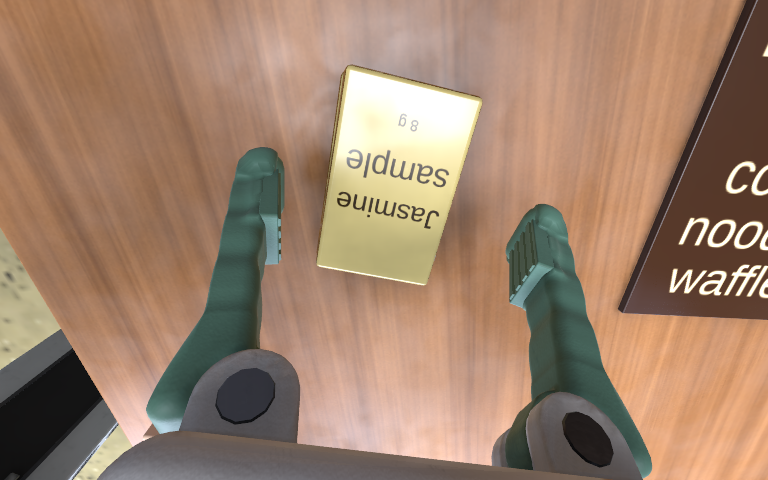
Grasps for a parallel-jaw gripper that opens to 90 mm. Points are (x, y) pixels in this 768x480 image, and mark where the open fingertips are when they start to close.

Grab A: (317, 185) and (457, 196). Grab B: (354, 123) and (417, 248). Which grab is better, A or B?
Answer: A

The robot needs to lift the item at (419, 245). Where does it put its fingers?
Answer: [[315, 166], [462, 198]]

